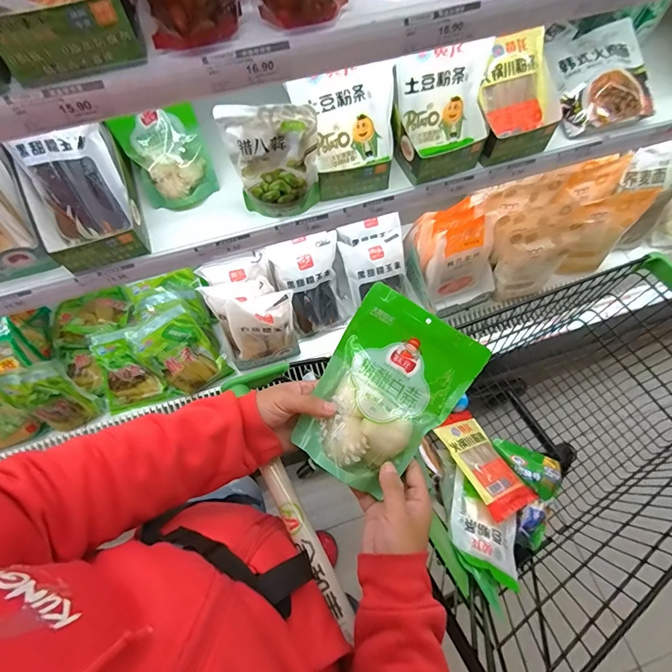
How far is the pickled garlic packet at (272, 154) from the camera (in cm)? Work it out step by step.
Endpoints: (268, 104), (268, 217)
Actual size ≈ 18.1 cm
Size in pixels = 217 - 104 = 113 px
Focal length ≈ 410 px
Distance = focal length × actual size / size in pixels = 410 × 18.1 / 113 = 65.7 cm
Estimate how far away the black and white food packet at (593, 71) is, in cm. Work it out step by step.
Endpoints: (588, 32), (613, 130)
Actual size ≈ 19.7 cm
Size in pixels = √((613 - 588)² + (130 - 32)²) = 101 px
Distance = focal length × actual size / size in pixels = 410 × 19.7 / 101 = 80.0 cm
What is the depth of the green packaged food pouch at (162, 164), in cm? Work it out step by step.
Endpoints: (148, 110), (184, 210)
Actual size ≈ 18.5 cm
Size in pixels = √((184 - 148)² + (210 - 110)²) = 106 px
Distance = focal length × actual size / size in pixels = 410 × 18.5 / 106 = 71.6 cm
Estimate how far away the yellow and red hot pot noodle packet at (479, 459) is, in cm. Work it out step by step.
Endpoints: (452, 412), (518, 511)
Actual size ≈ 26.2 cm
Size in pixels = √((518 - 452)² + (511 - 412)²) = 119 px
Distance = focal length × actual size / size in pixels = 410 × 26.2 / 119 = 90.3 cm
